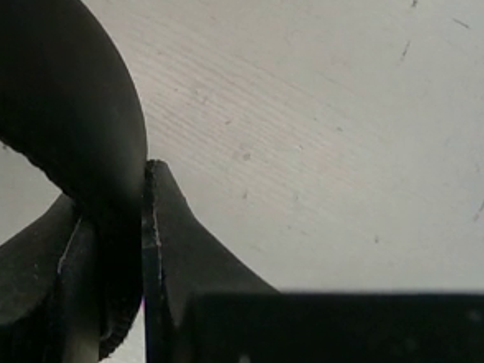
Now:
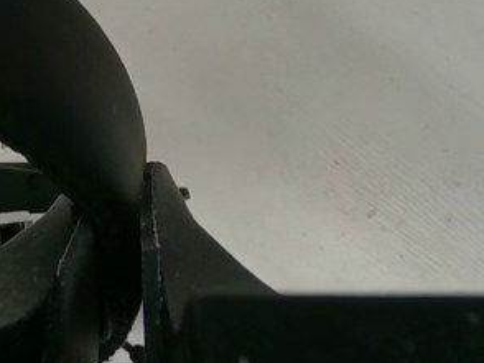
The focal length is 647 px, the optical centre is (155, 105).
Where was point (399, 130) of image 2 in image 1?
[177, 110]
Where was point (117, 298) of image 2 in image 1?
on the gripper
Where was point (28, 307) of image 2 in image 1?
on the gripper
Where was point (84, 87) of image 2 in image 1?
on the gripper
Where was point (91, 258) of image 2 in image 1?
on the gripper
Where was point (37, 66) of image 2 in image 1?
on the gripper
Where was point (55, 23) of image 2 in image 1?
on the gripper
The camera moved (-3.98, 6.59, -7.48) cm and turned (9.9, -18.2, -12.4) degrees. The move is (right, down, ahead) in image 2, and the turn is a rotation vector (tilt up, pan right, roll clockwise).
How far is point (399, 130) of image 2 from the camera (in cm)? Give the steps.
Same point in image 1: (177, 110)
Lens distortion: small
Corrected for the turn = (177, 110) rotated by (-9.9, 18.2, 12.4) degrees = (379, 256)
Shift in y = 256 − 130 = 126 px
Pixels from centre = 256 − 105 = 151 px
Depth = (focal length × move down − pixels from centre × move ahead) ÷ shift = (647 × 6.59 − 151 × (-7.48)) ÷ 126 = (4263.73 − (-1129.48)) ÷ 126 = 5393.21 ÷ 126 = 42.8 cm
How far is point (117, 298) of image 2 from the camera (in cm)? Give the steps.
Same point in image 1: it moves with the camera, so can't triangulate
Depth by eye ≈ 11.8 cm
